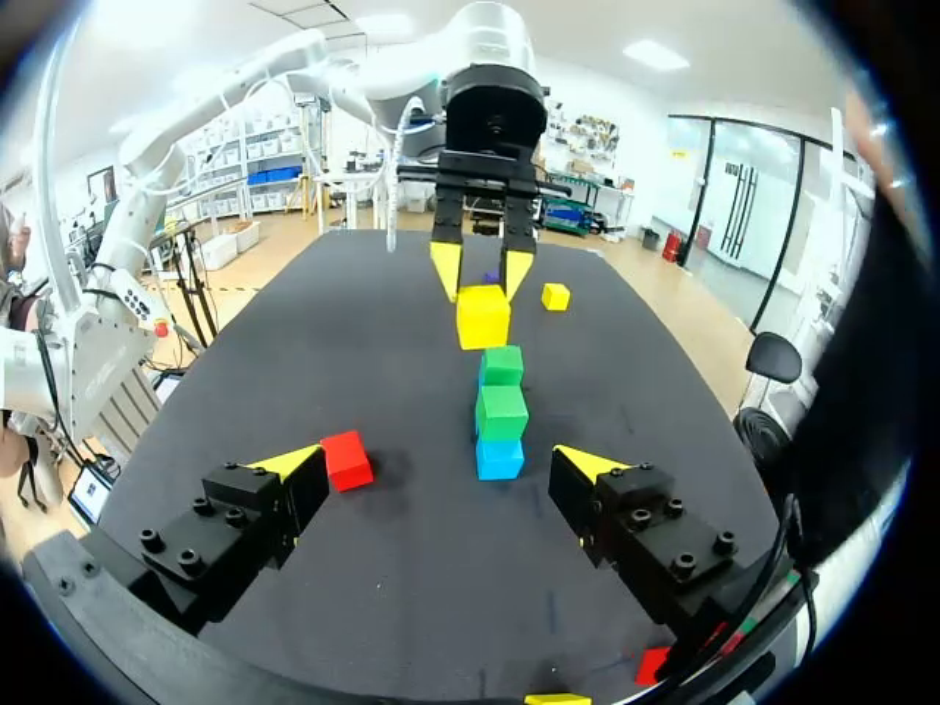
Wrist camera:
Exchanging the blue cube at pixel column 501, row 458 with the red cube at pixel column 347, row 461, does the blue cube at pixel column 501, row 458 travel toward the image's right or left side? Left
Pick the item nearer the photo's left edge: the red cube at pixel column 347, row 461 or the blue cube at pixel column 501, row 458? The red cube
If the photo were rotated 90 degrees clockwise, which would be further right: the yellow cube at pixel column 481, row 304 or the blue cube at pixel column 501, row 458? The yellow cube
